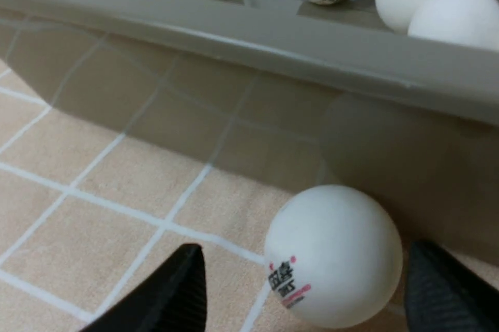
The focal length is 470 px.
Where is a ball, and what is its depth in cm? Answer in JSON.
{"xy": [332, 242], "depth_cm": 12.3}
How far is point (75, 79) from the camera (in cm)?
18.0
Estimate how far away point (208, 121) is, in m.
0.156
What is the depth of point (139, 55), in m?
0.136
